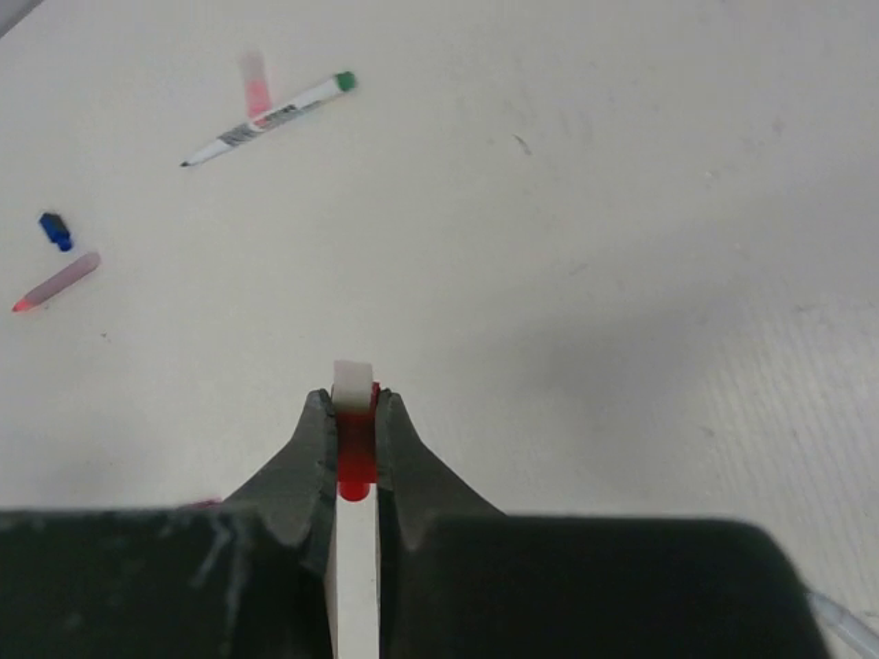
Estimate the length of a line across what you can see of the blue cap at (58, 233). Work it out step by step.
True span ≈ 3.5 cm
Endpoints: (45, 211), (68, 250)
Span in pixels = √((68 - 45)² + (250 - 211)²) = 45 px
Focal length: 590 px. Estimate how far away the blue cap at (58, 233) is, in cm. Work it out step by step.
Depth = focal length × true span / span in pixels = 590 × 3.5 / 45 = 45.9 cm
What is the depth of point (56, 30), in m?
0.472
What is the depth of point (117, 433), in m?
0.424
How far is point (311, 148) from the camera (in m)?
0.353
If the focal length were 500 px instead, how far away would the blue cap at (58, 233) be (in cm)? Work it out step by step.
Depth = focal length × true span / span in pixels = 500 × 3.5 / 45 = 38.9 cm
